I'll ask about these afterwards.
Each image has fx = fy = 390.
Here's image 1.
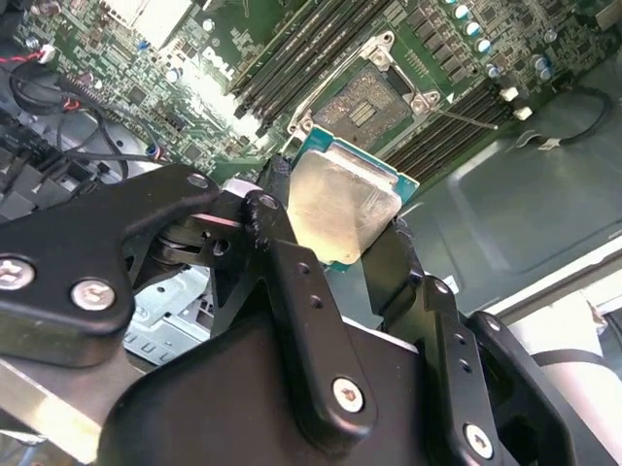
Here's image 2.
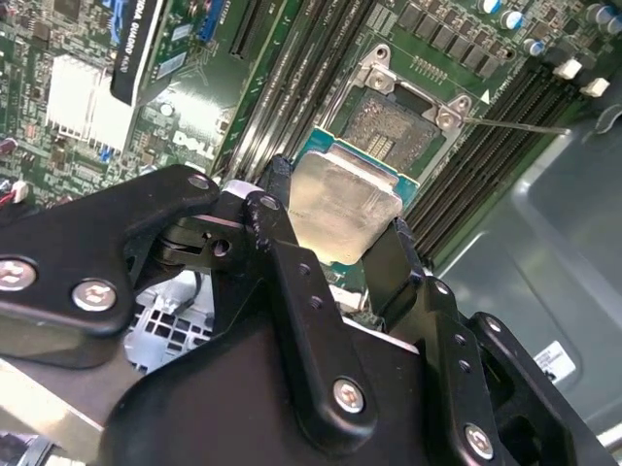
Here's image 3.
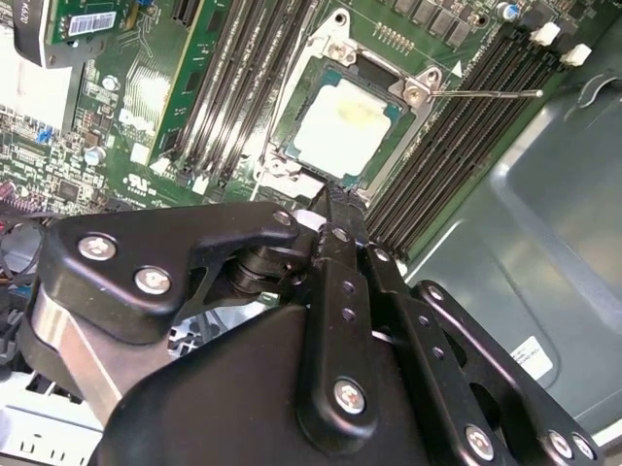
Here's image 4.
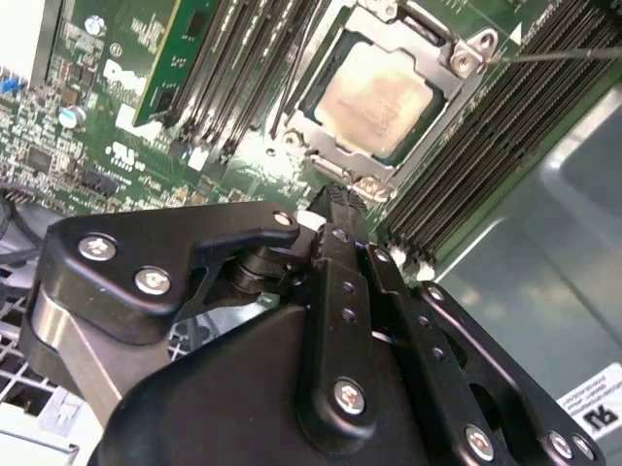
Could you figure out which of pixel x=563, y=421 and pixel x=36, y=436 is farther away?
pixel x=36, y=436

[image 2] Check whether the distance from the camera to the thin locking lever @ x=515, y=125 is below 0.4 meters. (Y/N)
Y

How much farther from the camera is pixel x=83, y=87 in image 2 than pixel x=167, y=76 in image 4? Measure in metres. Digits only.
0.055

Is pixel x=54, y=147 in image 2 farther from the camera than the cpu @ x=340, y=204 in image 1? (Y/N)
Y

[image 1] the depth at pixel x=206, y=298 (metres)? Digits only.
0.353

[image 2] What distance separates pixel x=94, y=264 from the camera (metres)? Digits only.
0.065

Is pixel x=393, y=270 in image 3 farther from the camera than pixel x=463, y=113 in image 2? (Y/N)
N

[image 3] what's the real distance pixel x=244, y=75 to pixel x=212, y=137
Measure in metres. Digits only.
0.039

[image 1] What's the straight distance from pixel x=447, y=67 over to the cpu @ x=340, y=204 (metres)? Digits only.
0.190

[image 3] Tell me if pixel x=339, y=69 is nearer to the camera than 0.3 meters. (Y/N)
Y

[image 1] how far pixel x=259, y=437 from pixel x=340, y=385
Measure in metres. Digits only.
0.015

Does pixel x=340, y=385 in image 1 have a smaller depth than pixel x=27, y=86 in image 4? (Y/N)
Y

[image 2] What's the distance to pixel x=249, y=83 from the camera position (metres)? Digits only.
0.183

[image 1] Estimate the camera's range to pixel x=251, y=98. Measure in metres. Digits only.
0.287

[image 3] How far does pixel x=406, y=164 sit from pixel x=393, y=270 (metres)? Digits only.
0.118

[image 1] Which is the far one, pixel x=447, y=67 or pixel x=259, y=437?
pixel x=447, y=67

